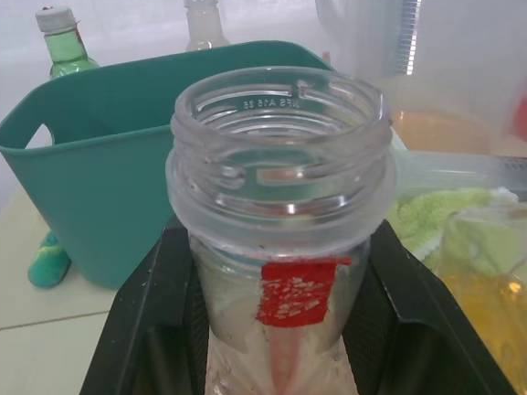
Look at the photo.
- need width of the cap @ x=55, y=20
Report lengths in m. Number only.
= 0.026
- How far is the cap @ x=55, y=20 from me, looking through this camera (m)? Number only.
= 0.402
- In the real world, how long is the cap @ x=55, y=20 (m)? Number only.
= 0.039
